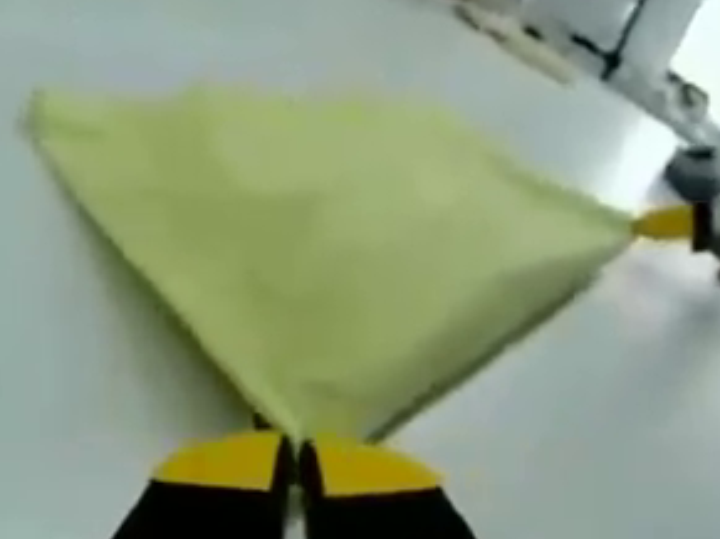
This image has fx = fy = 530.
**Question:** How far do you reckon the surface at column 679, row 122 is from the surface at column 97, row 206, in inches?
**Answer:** The distance separating the surface at column 679, row 122 and the surface at column 97, row 206 is roughly 140.3 in.

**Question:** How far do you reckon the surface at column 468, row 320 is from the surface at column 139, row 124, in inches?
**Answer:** The distance separating the surface at column 468, row 320 and the surface at column 139, row 124 is roughly 7.0 in.

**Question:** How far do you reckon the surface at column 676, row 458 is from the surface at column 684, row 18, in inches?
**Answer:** The distance separating the surface at column 676, row 458 and the surface at column 684, row 18 is roughly 224.3 in.

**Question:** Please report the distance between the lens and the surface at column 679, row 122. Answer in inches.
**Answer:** From the viewpoint of this photo, the surface at column 679, row 122 is 112.7 in away.

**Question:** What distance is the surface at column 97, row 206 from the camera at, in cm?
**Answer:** The estimated depth of the surface at column 97, row 206 from the camera is 18.5 cm.

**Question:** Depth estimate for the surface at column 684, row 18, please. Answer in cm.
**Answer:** Along the camera's viewing axis, the surface at column 684, row 18 is 420.0 cm out.

